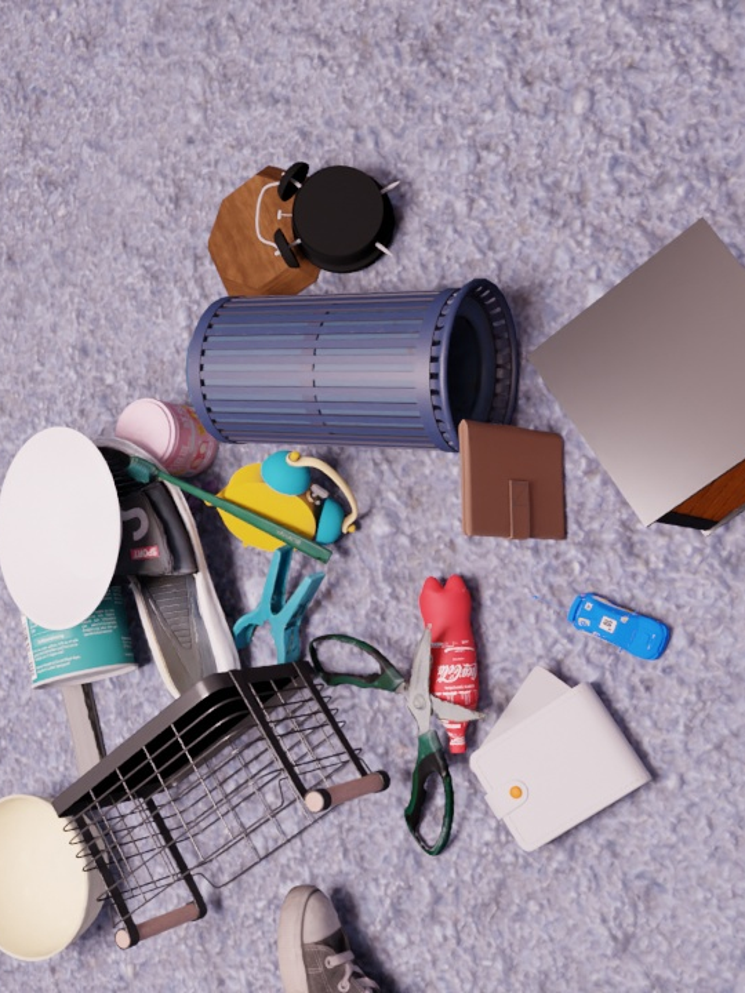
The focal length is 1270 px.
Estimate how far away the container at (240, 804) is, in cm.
105.0
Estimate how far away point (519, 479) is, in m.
0.957
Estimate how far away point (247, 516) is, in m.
1.064
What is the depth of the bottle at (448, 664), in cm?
102.1
